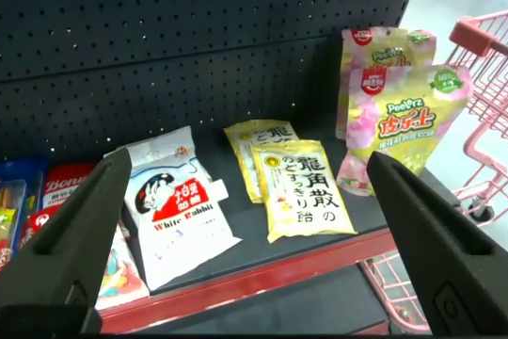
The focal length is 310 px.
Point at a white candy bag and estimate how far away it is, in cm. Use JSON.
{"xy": [185, 234], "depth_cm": 42.2}
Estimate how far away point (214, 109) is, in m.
0.567
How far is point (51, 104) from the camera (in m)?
0.470
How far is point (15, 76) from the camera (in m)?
0.431
